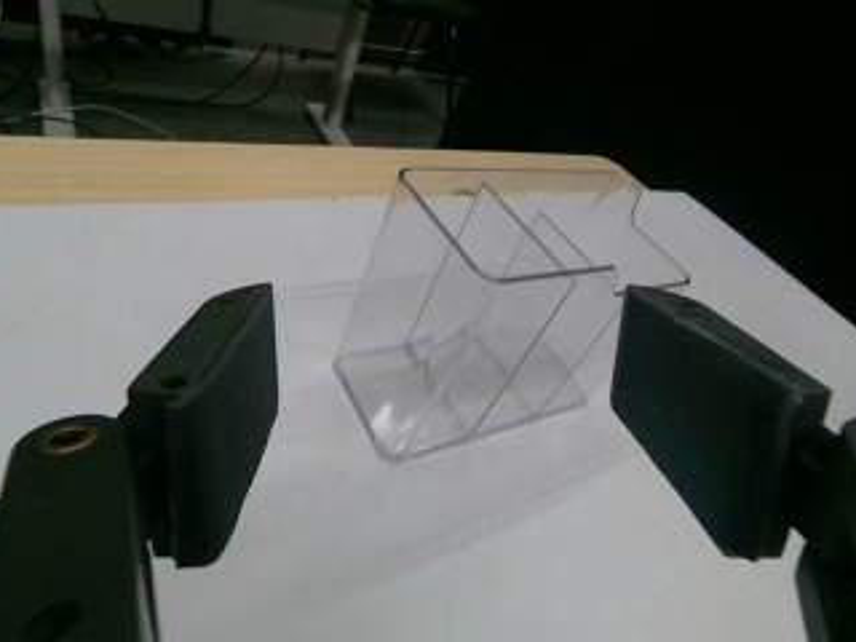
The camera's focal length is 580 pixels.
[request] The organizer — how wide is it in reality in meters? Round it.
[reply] 0.14 m
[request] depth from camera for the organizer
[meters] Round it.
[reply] 0.19 m
